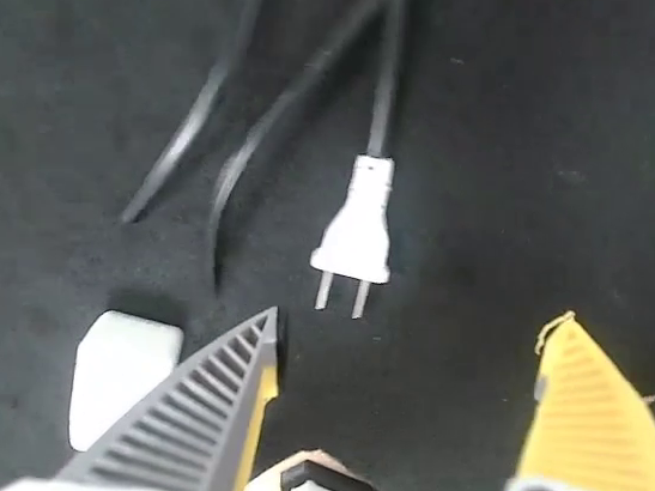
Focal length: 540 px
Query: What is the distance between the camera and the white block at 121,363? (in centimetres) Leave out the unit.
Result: 18.1
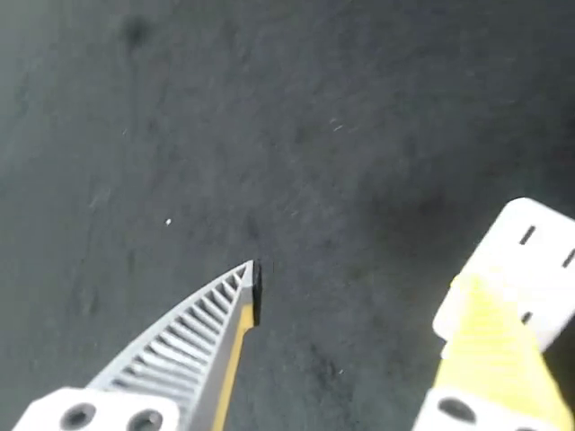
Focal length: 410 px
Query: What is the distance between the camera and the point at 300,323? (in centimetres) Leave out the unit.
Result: 17.2
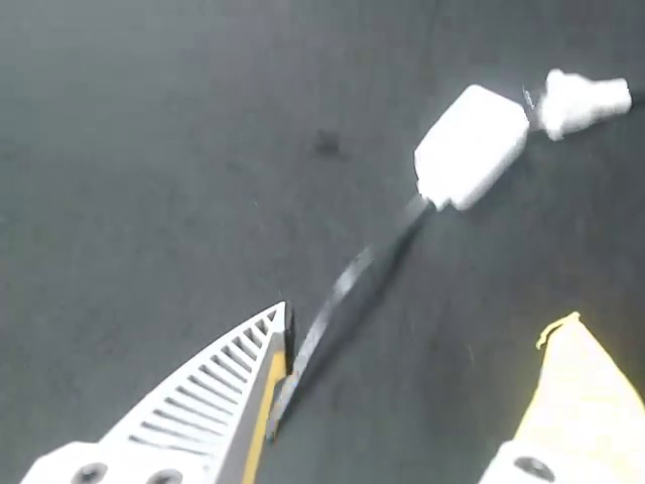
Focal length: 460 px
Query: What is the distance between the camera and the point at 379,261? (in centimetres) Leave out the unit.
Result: 20.8
